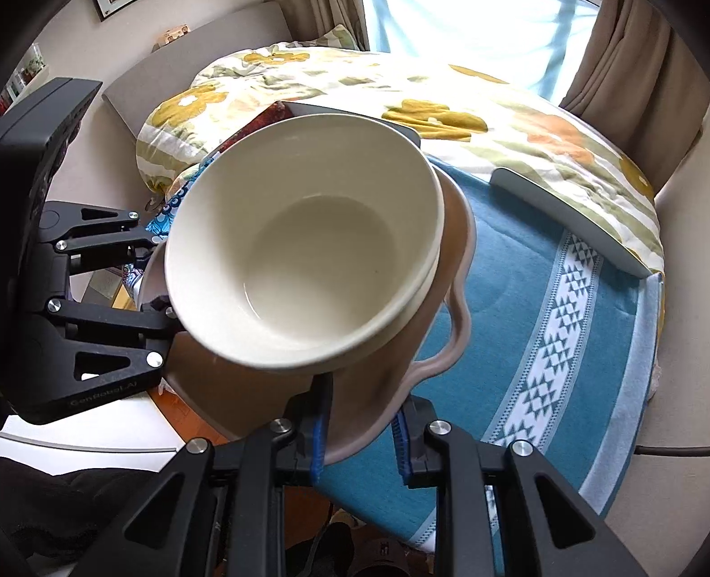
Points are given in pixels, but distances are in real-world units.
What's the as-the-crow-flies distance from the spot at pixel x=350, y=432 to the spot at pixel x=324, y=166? Roughly 121 mm
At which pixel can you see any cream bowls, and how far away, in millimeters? x=312, y=249, 136 mm
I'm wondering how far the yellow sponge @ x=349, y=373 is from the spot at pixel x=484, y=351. Not in view
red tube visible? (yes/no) No
